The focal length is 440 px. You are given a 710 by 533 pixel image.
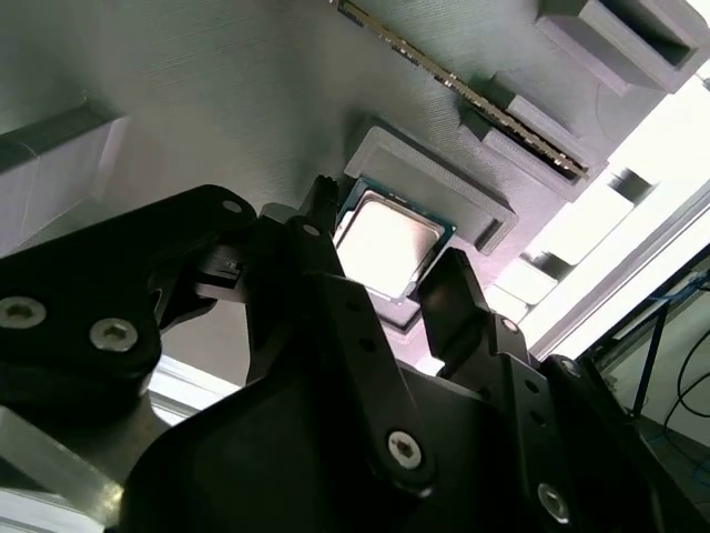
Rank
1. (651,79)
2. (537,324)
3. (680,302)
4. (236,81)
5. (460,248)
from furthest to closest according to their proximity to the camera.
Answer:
(680,302) → (537,324) → (460,248) → (236,81) → (651,79)

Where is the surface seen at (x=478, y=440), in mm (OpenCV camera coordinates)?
(23, 32, 80)

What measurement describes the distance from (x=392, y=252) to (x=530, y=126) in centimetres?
5.8

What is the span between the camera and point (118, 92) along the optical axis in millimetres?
136

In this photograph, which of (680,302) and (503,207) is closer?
(503,207)

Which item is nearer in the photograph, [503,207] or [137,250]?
[137,250]

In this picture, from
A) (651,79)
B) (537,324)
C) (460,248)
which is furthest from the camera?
(537,324)

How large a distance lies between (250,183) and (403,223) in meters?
0.054

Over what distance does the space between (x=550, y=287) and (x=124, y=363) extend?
16.4 centimetres

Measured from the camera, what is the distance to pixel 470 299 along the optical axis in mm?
127

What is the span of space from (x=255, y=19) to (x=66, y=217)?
10.0 centimetres

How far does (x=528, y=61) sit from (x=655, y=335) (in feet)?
3.638

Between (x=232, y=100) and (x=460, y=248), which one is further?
(x=460, y=248)

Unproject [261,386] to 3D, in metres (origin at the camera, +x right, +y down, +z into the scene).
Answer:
(-0.015, 0.020, 0.072)

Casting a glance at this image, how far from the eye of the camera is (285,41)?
0.419ft

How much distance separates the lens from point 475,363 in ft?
0.356

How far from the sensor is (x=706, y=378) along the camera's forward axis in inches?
46.54

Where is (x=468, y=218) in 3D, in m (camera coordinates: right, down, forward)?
(0.038, -0.015, 0.147)

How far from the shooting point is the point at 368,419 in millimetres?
65

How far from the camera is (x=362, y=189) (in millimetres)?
139

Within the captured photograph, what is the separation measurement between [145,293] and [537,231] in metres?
0.133

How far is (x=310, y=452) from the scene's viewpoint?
0.065 meters

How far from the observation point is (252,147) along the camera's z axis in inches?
5.66
